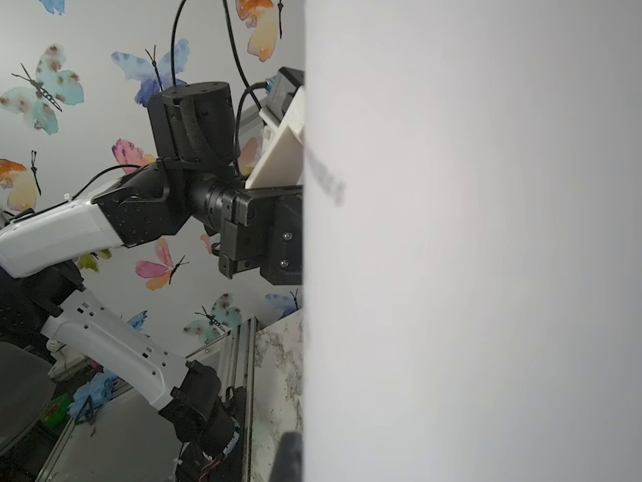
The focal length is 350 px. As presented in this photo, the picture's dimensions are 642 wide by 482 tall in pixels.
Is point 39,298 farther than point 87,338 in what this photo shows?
No

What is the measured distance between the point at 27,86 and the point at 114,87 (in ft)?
0.484

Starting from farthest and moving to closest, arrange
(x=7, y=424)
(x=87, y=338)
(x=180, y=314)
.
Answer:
(x=7, y=424), (x=180, y=314), (x=87, y=338)

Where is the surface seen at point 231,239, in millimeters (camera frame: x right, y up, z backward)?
(-62, 0, -236)

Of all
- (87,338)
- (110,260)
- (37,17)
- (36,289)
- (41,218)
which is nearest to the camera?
(41,218)

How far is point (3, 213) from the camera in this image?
655 millimetres

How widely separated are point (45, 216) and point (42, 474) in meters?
0.763

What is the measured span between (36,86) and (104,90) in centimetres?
11.5

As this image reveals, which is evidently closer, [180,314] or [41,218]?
[41,218]

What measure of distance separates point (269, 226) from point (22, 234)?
0.292m

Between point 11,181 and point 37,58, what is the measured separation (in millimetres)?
223

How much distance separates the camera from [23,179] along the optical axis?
0.645 metres

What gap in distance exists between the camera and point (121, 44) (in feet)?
2.032

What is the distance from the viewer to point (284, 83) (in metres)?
0.225

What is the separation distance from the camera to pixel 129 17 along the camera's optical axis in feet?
1.998

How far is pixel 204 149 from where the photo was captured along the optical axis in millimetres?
279

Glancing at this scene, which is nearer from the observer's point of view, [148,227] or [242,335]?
[148,227]

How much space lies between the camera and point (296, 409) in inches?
22.52

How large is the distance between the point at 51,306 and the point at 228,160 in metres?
0.308

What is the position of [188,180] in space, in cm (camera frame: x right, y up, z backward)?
(-11.5, 4.9, -29.7)

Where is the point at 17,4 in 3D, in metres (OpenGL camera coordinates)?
(-0.516, 0.372, -0.564)

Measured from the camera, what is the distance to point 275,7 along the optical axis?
0.643m

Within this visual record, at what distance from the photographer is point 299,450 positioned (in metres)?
0.079
